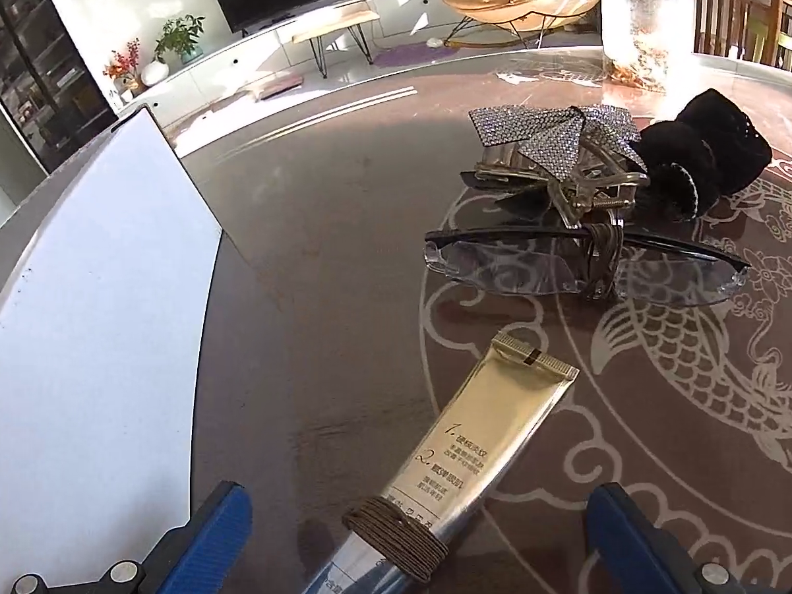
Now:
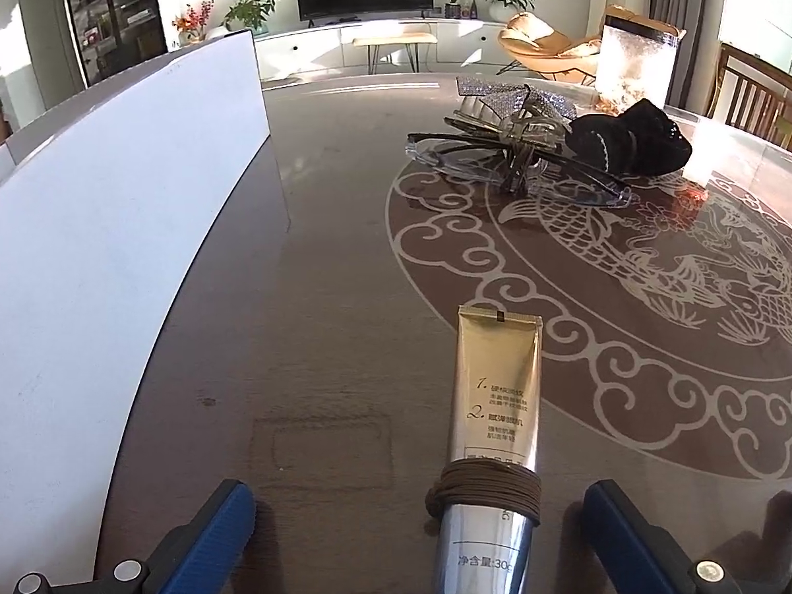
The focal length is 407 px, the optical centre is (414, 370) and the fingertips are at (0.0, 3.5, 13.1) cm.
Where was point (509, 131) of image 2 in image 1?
[575, 197]
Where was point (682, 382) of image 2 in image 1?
out of view
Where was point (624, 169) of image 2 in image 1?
[709, 204]
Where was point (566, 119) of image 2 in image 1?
[628, 145]
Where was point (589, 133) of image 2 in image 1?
[668, 165]
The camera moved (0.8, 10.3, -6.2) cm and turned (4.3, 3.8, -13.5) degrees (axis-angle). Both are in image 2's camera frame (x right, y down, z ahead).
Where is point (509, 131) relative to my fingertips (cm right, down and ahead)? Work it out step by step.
Same point in image 1: (575, 197)
Lens distortion: too large to triangulate
Depth ≈ 21.0 cm
Right of the camera ≈ 5.7 cm
Down from the camera ≈ -14.4 cm
Offset = (right, down, depth) - fingertips = (5.7, -14.4, 21.0) - (0.0, 3.5, 13.1) = (5.7, -17.9, 7.9) cm
Between the fingers? no
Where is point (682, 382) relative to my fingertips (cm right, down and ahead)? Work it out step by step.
Same point in image 1: out of view, so can't triangulate
Depth ≈ 14.0 cm
Right of the camera ≈ 10.9 cm
Down from the camera ≈ 0.5 cm
Offset = (right, down, depth) - fingertips = (10.9, 0.5, 14.0) - (0.0, 3.5, 13.1) = (10.9, -3.0, 0.9) cm
Between the fingers? no
